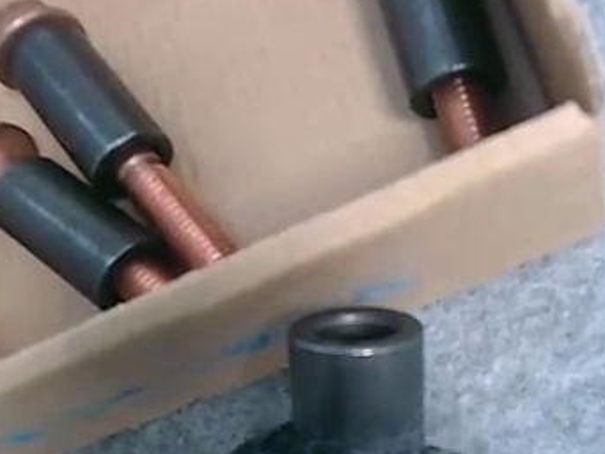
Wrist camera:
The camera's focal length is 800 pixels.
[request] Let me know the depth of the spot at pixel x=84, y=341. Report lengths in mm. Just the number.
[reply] 111
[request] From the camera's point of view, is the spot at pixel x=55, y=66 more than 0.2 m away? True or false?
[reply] False.
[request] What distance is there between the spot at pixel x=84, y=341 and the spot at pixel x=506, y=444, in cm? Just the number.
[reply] 7.3
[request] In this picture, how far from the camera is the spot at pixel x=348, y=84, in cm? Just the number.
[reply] 16.2
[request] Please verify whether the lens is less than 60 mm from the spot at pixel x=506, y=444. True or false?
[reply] False.
